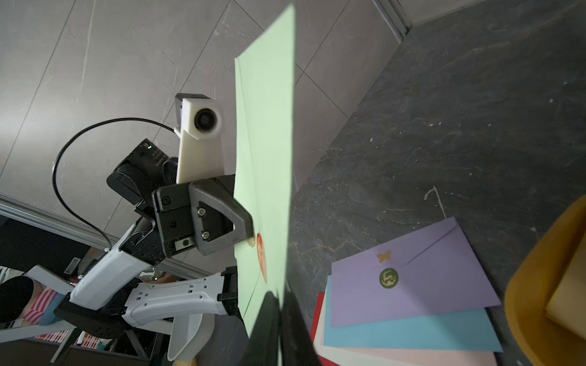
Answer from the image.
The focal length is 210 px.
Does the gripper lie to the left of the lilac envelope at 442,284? yes
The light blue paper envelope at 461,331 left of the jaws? no
